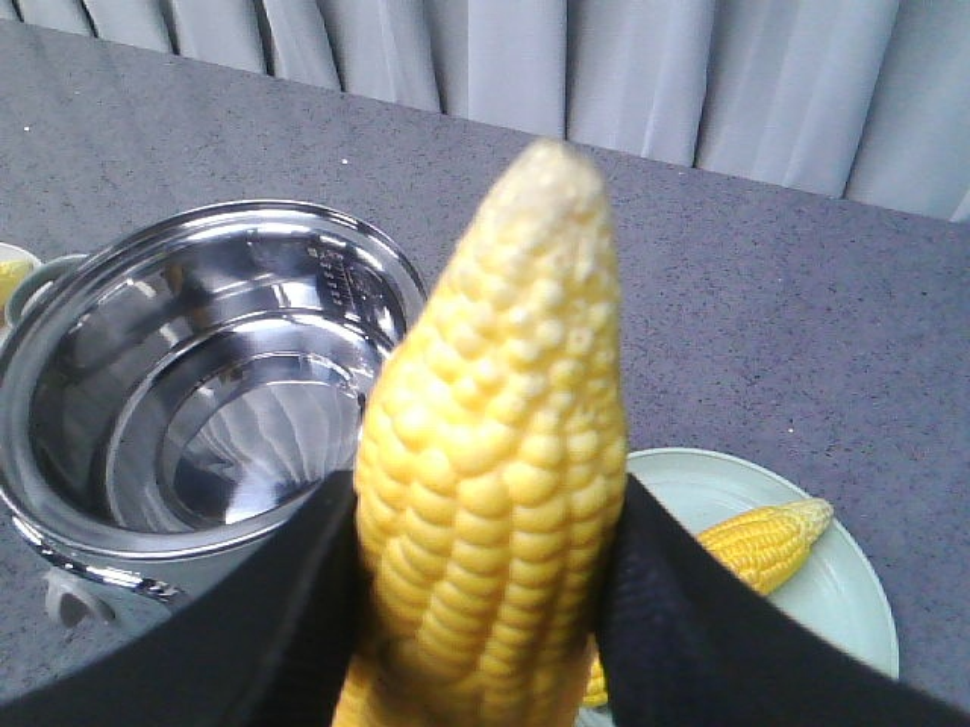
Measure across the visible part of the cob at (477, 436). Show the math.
Actual span ≈ 3.5 cm
Edge pixels: (363, 427), (624, 449)
Span in the image = √((624 - 363)² + (449 - 427)²) = 262 px
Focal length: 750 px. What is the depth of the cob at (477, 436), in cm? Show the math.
Distance from the camera = focal length × actual span / span in the image = 750 × 3.5 / 262 = 10.0 cm
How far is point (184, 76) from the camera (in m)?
0.828
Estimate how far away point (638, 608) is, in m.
0.091
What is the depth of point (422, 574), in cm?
9.9
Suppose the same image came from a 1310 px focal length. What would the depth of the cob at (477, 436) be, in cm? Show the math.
Distance from the camera = focal length × actual span / span in the image = 1310 × 3.5 / 262 = 17.5 cm
